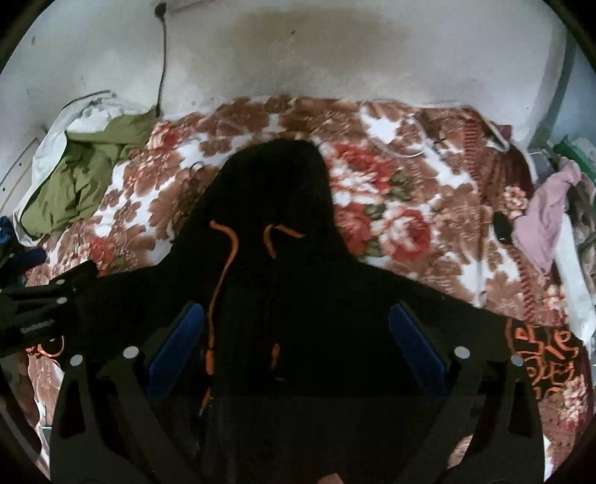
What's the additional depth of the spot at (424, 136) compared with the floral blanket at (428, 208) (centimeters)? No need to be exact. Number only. 7
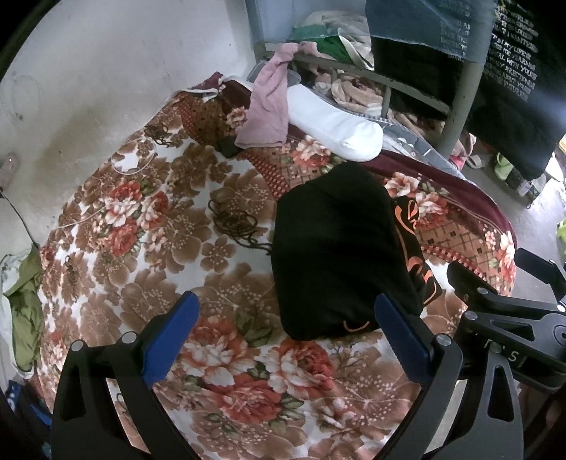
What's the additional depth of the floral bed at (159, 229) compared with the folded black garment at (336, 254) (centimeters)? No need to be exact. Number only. 19
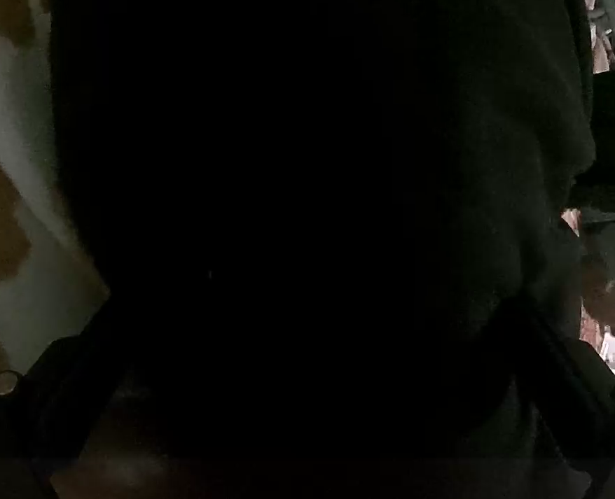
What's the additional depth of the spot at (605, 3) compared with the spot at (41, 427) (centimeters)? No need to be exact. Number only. 53
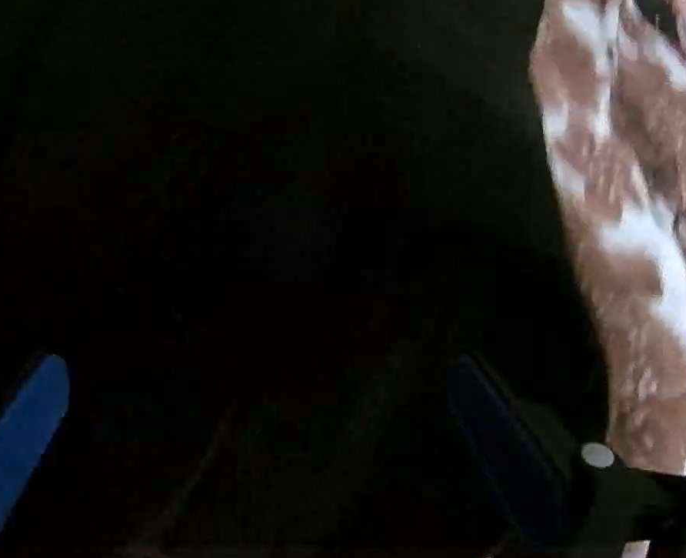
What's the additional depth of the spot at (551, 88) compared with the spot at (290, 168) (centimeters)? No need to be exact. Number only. 10
